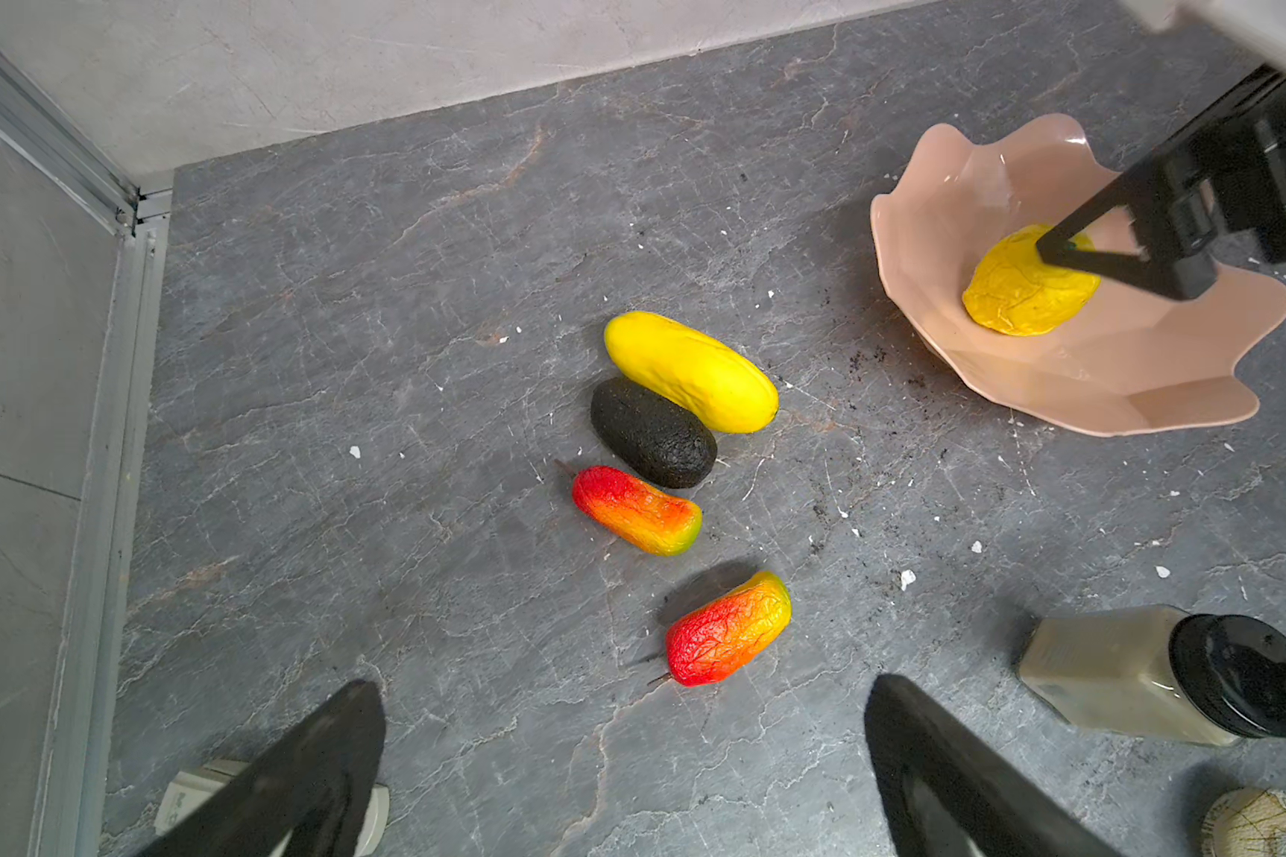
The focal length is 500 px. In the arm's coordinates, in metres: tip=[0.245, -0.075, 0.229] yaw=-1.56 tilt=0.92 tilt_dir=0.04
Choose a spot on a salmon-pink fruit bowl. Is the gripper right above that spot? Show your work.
Salmon-pink fruit bowl: at (1131, 370)
Spot straight below the gripper: (638, 703)
Offset right in the picture ~ 0.350 m
Offset up in the picture ~ 0.191 m
Picture right, in the arm's axes = (cos(yaw), sin(yaw)) = (cos(-1.56), sin(-1.56)) = (0.011, -1.000)
Picture up, in the arm's axes = (-sin(yaw), cos(yaw)) = (1.000, 0.011)
Move = offset right * picture right + offset up * picture up = 0.350 * (0.011, -1.000) + 0.191 * (1.000, 0.011) = (0.195, -0.348) m
Goal = tip + move = (0.245, -0.075) + (0.195, -0.348) = (0.440, -0.423) m
Distance to move = sqrt(0.195**2 + (-0.348)**2) = 0.399 m
Lined up (within 0.02 m)? 0.399 >= 0.02, so no
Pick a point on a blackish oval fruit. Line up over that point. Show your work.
Blackish oval fruit: at (654, 433)
Spot straight below the gripper: (638, 703)
Offset right in the picture ~ 0.014 m
Offset up in the picture ~ 0.142 m
Picture right, in the arm's axes = (cos(yaw), sin(yaw)) = (cos(-1.56), sin(-1.56)) = (0.011, -1.000)
Picture up, in the arm's axes = (-sin(yaw), cos(yaw)) = (1.000, 0.011)
Move = offset right * picture right + offset up * picture up = 0.014 * (0.011, -1.000) + 0.142 * (1.000, 0.011) = (0.142, -0.012) m
Goal = tip + move = (0.245, -0.075) + (0.142, -0.012) = (0.387, -0.087) m
Distance to move = sqrt(0.142**2 + (-0.012)**2) = 0.143 m
Lined up before the move (within 0.02 m)? 0.143 >= 0.02, so no
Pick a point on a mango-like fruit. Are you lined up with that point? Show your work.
Mango-like fruit: at (724, 635)
Spot straight below the gripper: (638, 703)
Offset right in the picture ~ 0.048 m
Offset up in the picture ~ 0.031 m
Picture right, in the arm's axes = (cos(yaw), sin(yaw)) = (cos(-1.56), sin(-1.56)) = (0.011, -1.000)
Picture up, in the arm's axes = (-sin(yaw), cos(yaw)) = (1.000, 0.011)
Move = offset right * picture right + offset up * picture up = 0.048 * (0.011, -1.000) + 0.031 * (1.000, 0.011) = (0.032, -0.048) m
Goal = tip + move = (0.245, -0.075) + (0.032, -0.048) = (0.277, -0.123) m
Distance to move = sqrt(0.032**2 + (-0.048)**2) = 0.058 m
Lined up (within 0.02 m)? 0.058 >= 0.02, so no
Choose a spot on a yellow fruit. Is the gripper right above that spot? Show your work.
Yellow fruit: at (669, 358)
Spot straight below the gripper: (638, 703)
Offset right in the picture ~ 0.024 m
Offset up in the picture ~ 0.188 m
Picture right, in the arm's axes = (cos(yaw), sin(yaw)) = (cos(-1.56), sin(-1.56)) = (0.011, -1.000)
Picture up, in the arm's axes = (-sin(yaw), cos(yaw)) = (1.000, 0.011)
Move = offset right * picture right + offset up * picture up = 0.024 * (0.011, -1.000) + 0.188 * (1.000, 0.011) = (0.188, -0.022) m
Goal = tip + move = (0.245, -0.075) + (0.188, -0.022) = (0.433, -0.097) m
Distance to move = sqrt(0.188**2 + (-0.022)**2) = 0.189 m
Lined up (within 0.02 m)? 0.189 >= 0.02, so no
